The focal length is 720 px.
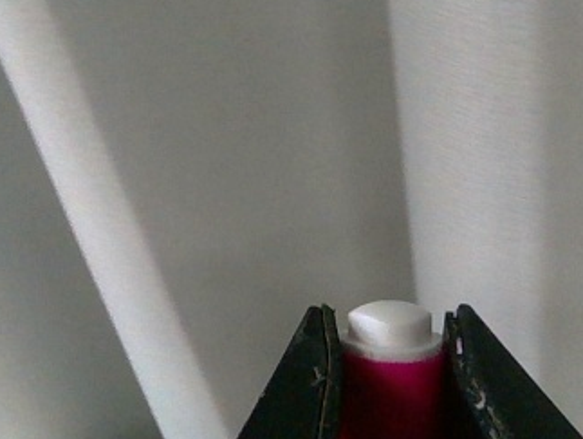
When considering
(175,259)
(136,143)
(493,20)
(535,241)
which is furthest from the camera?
(175,259)

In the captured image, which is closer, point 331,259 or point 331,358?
point 331,358

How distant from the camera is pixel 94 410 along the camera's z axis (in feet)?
1.370

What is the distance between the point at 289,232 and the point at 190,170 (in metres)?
0.051

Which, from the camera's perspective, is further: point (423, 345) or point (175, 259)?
point (175, 259)

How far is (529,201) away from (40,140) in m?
0.149

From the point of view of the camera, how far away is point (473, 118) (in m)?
0.169

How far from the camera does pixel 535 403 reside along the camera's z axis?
0.255 ft

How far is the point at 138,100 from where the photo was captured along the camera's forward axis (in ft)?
0.712

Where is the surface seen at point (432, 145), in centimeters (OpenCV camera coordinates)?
(3.7, -2.0, 18.8)

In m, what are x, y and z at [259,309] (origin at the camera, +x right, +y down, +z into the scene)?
(-0.012, 0.035, 0.282)

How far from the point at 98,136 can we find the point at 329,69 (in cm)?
8.1

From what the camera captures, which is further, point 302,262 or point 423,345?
point 302,262

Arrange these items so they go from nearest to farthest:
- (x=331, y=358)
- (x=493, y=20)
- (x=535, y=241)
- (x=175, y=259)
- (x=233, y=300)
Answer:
1. (x=331, y=358)
2. (x=493, y=20)
3. (x=535, y=241)
4. (x=175, y=259)
5. (x=233, y=300)

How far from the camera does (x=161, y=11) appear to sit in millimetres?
209

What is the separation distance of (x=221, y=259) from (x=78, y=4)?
10.4cm

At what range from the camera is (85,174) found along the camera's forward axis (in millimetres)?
228

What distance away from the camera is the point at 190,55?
220 millimetres

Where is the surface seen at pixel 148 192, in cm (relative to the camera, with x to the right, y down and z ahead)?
(-4.6, -0.9, 23.4)

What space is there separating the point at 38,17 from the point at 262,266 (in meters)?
0.122

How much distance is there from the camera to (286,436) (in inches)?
2.93

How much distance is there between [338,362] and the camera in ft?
0.287

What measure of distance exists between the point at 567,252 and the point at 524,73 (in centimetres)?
5.5
